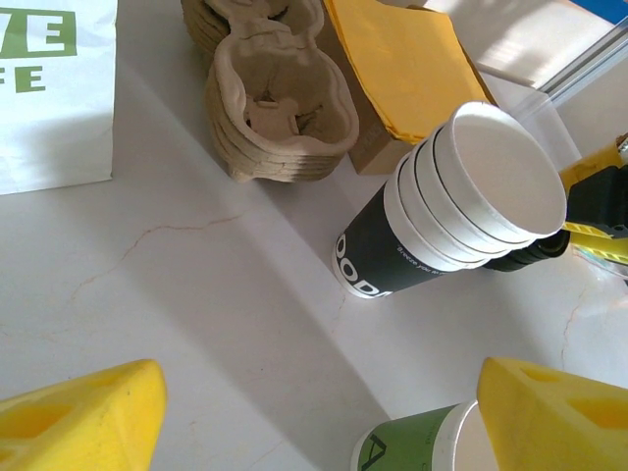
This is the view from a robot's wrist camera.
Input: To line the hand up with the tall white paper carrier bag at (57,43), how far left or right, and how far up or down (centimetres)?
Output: In the wrist camera view, aligning the jaws with the tall white paper carrier bag takes a move of 11.2 centimetres to the left and 7.5 centimetres up.
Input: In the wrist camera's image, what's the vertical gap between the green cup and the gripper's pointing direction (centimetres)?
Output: On the wrist cam picture, the green cup is away from where the fingers aim, vertically, by 9.7 centimetres down.
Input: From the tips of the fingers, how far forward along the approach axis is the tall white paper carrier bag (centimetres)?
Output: The tall white paper carrier bag lies ahead of the gripper tips, along the gripper axis, by 11.2 centimetres.
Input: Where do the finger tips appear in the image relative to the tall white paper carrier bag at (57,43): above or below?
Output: In the image, the finger tips are below the tall white paper carrier bag at (57,43).
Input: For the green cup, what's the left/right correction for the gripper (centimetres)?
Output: The left/right gap between the gripper fingers and the green cup measures 6.2 centimetres to the right.
